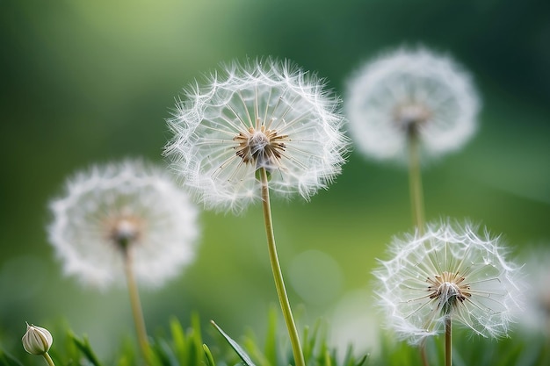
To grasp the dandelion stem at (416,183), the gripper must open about 0.4 centimetres.
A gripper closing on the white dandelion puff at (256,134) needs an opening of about 4.8 centimetres.
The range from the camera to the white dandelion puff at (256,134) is 25.1 centimetres.
